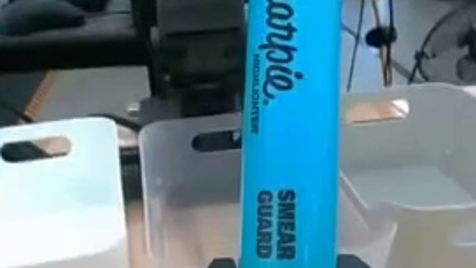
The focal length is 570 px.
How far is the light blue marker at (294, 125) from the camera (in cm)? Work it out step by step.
True size ≈ 1.8 cm
Endpoints: (242, 124), (340, 126)
Size in pixels = sqrt((340 - 242)^2 + (126 - 124)^2) = 98 px
Distance from the camera = focal length * true size / size in pixels = 570 * 1.8 / 98 = 10.5 cm
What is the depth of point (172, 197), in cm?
48.5
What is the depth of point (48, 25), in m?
0.785
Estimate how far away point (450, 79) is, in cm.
258.5
